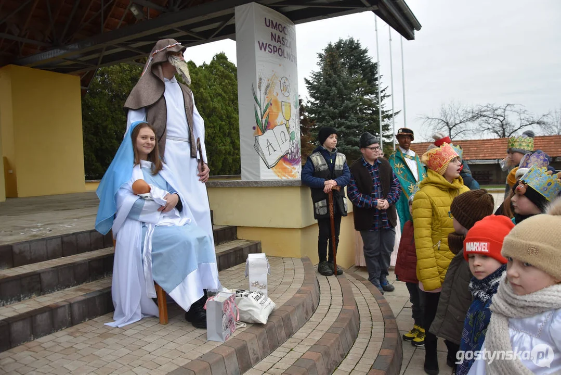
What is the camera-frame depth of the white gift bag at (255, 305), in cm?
295.1
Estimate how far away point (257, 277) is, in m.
3.46
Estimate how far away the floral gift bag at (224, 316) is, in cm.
267.0
